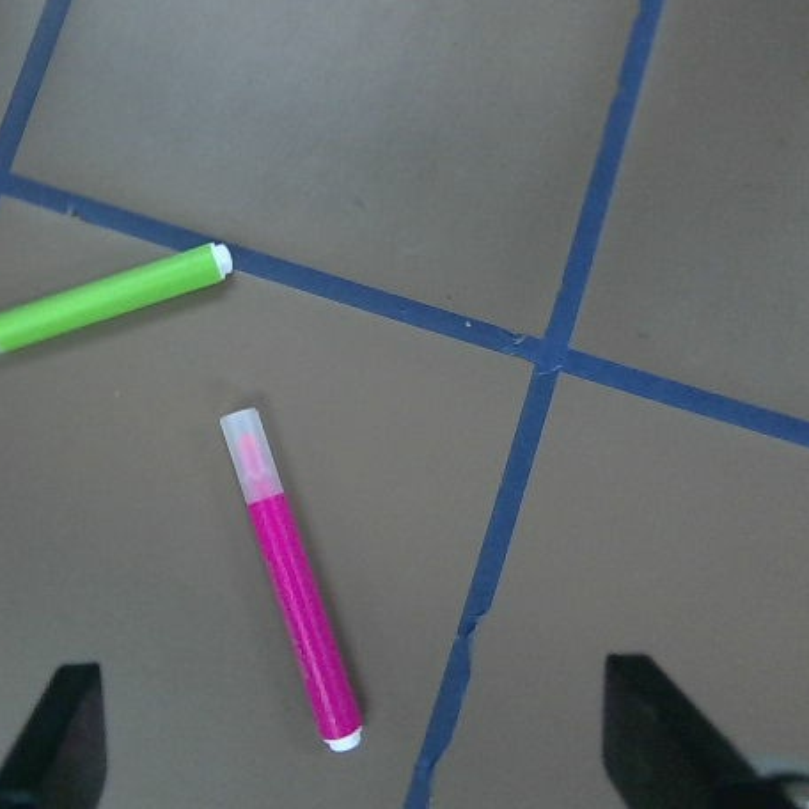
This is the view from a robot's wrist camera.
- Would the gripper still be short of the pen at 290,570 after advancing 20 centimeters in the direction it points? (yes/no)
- no
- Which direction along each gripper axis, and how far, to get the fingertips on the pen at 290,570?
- Move 1.1 centimeters left, 3.0 centimeters down and 15.1 centimeters forward.
